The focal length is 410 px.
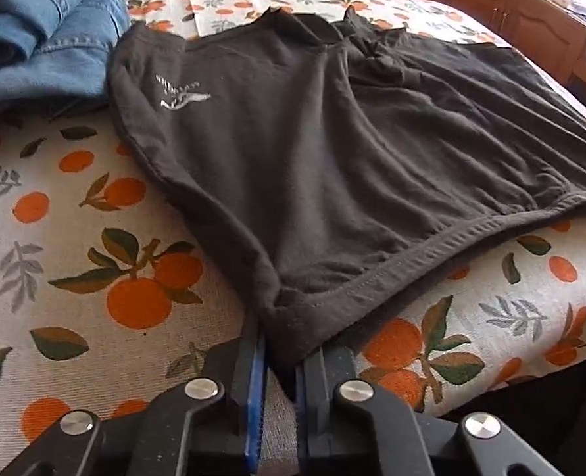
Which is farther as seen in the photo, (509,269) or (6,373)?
(509,269)

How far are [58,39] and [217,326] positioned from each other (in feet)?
0.631

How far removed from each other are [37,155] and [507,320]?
257mm

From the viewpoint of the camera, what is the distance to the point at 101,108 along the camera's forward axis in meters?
0.228

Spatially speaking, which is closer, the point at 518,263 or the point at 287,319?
the point at 287,319

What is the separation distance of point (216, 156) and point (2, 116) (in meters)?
0.161

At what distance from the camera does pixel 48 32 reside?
181 mm

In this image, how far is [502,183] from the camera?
214 mm

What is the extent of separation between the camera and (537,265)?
19.3 centimetres

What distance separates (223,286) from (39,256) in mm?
84

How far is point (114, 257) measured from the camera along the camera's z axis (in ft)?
0.533

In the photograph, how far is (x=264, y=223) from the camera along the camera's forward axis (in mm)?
173

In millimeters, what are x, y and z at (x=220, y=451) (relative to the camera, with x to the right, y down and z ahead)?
(-12, 38, 65)

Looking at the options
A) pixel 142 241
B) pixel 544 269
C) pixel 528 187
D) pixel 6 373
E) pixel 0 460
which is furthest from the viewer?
pixel 528 187

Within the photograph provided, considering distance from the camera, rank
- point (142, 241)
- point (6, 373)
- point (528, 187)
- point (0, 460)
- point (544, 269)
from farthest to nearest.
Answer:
point (528, 187), point (544, 269), point (142, 241), point (6, 373), point (0, 460)

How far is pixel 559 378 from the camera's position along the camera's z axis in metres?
0.189

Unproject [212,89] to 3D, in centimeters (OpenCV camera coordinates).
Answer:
(-5.2, -9.5, 24.7)

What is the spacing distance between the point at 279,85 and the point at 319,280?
0.157 m

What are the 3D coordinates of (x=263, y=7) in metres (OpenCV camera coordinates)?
(-0.030, -0.239, 0.379)

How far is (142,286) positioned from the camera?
0.512 ft

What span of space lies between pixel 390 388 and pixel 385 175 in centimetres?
10.5

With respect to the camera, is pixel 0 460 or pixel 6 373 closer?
pixel 0 460

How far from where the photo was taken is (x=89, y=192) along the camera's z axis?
18.3 cm
